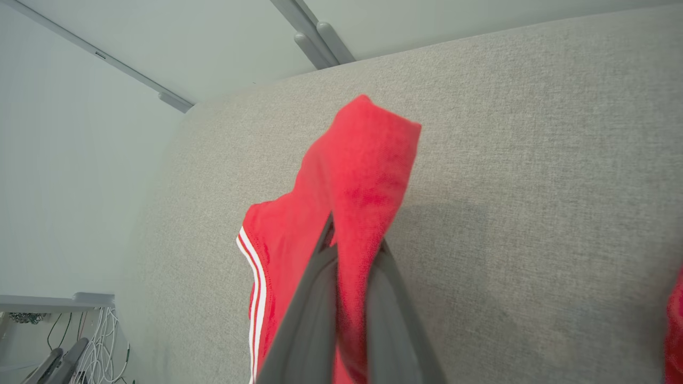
Input: Which one is more distant from the lens: the worktop at (x=533, y=160) or the spot at pixel (x=83, y=150)?
Output: The spot at pixel (x=83, y=150) is farther.
Input: depth of the spot at pixel (x=128, y=63)
Output: Close to 103.2 cm.
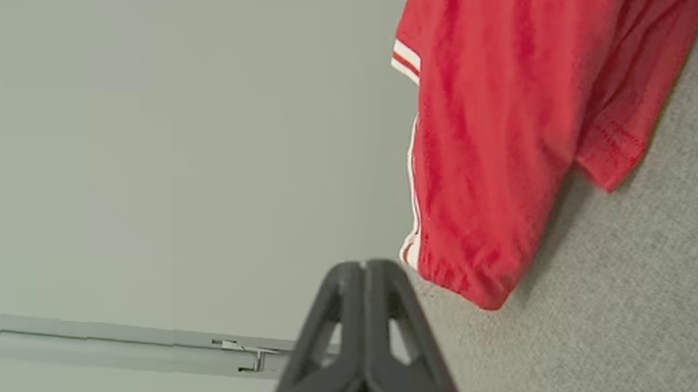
Input: Which one is more distant from the lens: the spot at pixel (x=650, y=182) or the spot at pixel (x=517, y=387)?
Output: The spot at pixel (x=517, y=387) is farther.
Input: depth of the spot at pixel (x=541, y=205)
Output: Close to 22.4 cm.
